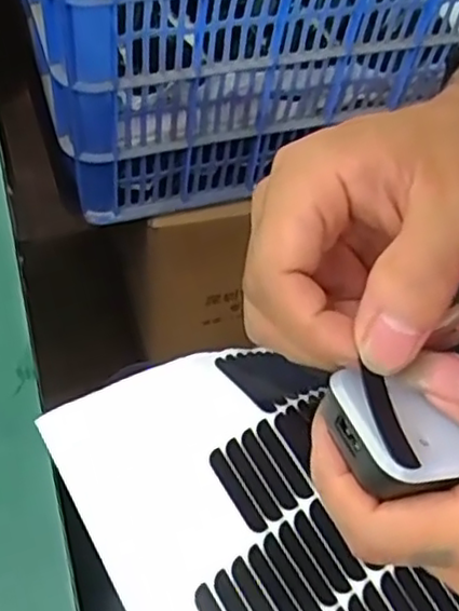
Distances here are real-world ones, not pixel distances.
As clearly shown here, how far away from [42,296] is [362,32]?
543mm

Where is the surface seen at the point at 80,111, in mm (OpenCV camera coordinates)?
(-137, -179, 637)

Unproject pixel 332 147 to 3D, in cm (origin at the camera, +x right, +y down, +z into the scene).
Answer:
(3.2, -4.9, 21.9)

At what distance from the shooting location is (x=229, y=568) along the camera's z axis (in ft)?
0.895

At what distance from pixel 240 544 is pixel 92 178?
50.9 centimetres

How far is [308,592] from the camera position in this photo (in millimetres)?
283

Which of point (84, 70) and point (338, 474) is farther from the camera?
point (84, 70)

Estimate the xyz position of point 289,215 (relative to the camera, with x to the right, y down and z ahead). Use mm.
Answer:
(18, -28, 213)

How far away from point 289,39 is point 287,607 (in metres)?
0.528

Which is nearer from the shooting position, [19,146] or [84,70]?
[84,70]

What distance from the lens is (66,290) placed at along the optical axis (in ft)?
3.194

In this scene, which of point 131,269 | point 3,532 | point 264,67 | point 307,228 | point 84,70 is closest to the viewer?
point 307,228

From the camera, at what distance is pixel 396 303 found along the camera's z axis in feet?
0.669

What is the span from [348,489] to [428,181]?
3.79 inches

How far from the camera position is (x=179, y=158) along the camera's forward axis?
2.399 ft

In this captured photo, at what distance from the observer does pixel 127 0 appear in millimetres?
551

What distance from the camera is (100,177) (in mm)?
714

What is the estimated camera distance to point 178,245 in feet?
2.678

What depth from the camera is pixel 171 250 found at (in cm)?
82.0

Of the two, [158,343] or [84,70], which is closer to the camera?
[84,70]

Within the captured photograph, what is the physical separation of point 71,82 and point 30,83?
22.72 inches

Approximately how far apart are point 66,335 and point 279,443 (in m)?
0.743

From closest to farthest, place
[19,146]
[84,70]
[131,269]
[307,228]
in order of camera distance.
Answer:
[307,228], [84,70], [131,269], [19,146]
